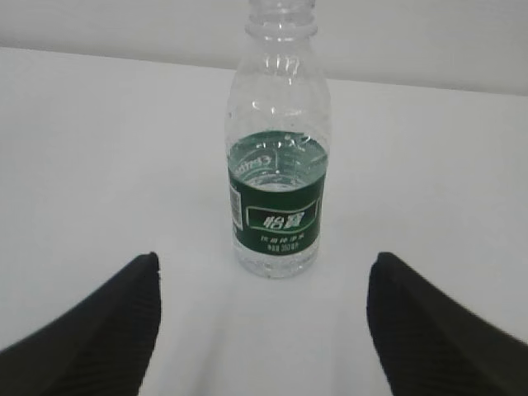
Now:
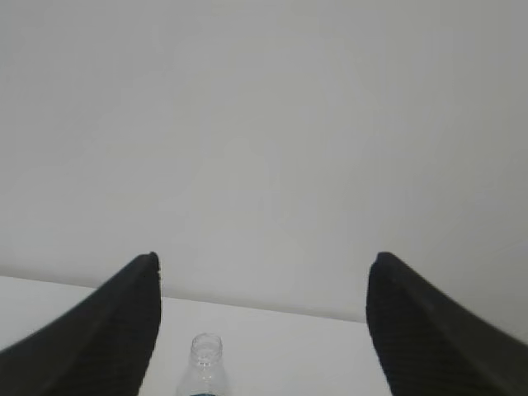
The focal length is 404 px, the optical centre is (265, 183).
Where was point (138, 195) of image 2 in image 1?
out of view
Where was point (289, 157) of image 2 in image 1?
out of view
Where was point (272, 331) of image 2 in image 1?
[361, 116]
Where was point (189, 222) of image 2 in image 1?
out of view
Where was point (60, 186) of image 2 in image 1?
out of view
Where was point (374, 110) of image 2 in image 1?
out of view
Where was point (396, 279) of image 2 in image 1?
on the gripper
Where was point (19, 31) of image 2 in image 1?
out of view
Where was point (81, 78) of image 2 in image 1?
out of view
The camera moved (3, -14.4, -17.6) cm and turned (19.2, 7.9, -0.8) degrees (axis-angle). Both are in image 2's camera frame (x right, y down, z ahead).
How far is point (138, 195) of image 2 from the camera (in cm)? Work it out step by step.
In image 1: out of view, so can't triangulate
Depth by eye: about 58.2 cm
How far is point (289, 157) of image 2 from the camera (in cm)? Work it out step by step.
In image 1: out of view, so can't triangulate
Depth by eye: about 54.6 cm
